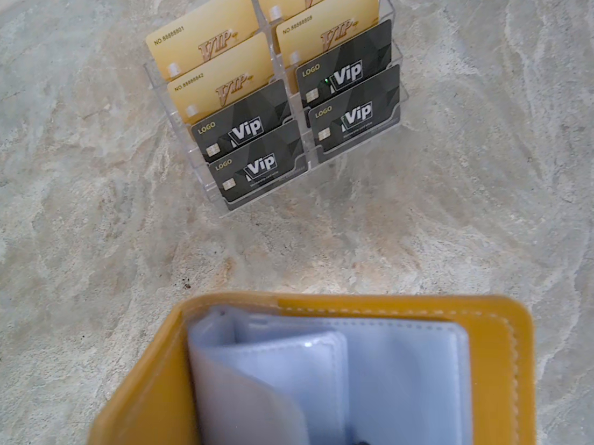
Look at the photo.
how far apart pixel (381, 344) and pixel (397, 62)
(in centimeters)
29.0

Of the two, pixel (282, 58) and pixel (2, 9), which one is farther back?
pixel (2, 9)

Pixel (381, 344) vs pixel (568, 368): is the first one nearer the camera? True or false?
True.

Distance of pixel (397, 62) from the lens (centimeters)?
32.9

